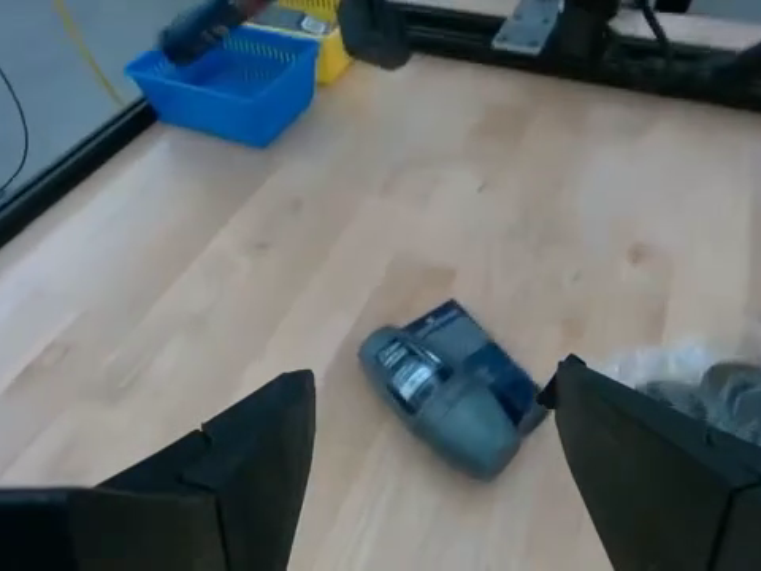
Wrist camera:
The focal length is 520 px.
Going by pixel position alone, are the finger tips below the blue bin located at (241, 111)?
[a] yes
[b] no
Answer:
a
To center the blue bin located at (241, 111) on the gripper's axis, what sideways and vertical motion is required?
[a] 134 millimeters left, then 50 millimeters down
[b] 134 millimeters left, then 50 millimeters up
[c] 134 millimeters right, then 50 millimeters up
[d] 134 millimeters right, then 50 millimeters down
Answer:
b
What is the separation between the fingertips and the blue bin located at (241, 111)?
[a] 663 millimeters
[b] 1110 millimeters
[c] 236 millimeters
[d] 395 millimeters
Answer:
d
